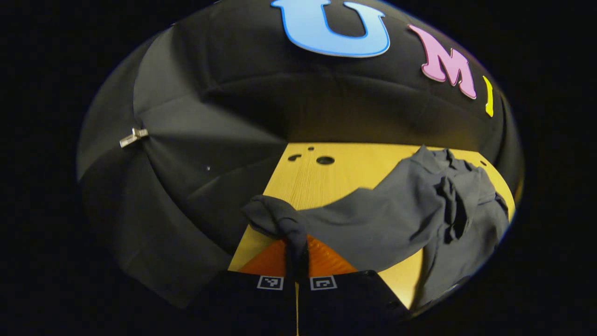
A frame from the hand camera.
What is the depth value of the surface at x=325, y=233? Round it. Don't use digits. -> twenty-one centimetres
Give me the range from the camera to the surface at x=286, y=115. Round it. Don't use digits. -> forty-three centimetres
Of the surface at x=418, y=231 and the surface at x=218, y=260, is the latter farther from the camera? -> yep
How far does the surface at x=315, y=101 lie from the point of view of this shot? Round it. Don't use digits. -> thirty-eight centimetres
